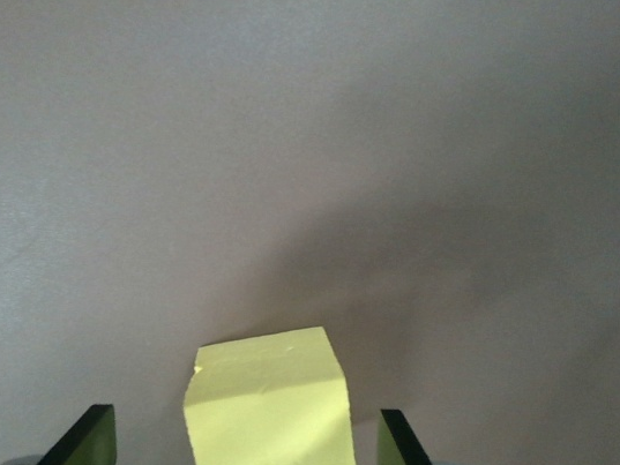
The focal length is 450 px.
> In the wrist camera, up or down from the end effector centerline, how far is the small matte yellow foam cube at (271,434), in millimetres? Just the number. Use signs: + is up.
-2
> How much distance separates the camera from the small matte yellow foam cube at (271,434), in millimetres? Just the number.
167
